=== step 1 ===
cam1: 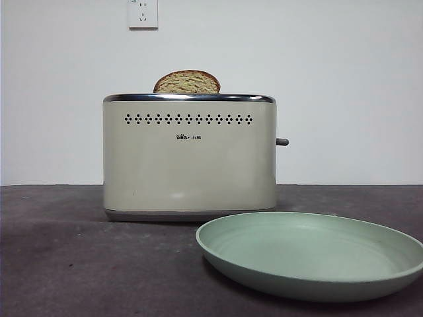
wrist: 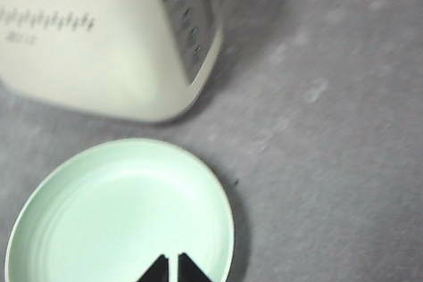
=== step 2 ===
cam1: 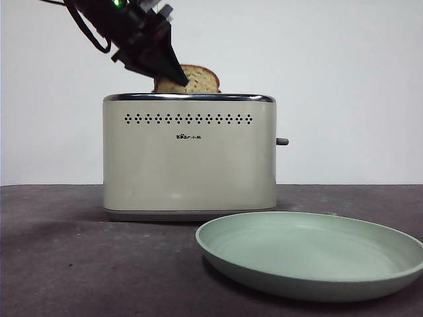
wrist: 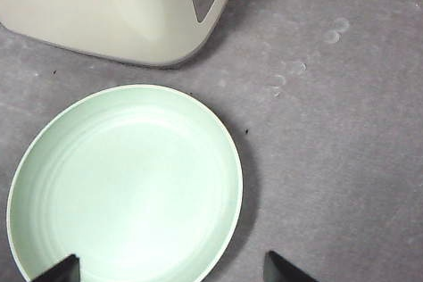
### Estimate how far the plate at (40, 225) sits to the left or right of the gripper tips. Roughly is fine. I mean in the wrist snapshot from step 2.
Maybe 11 cm to the left.

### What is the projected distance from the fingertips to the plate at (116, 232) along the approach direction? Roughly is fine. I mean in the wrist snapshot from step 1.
That'd be 21 cm.

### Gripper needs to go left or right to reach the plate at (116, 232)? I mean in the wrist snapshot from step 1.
Left, as far as I can tell.

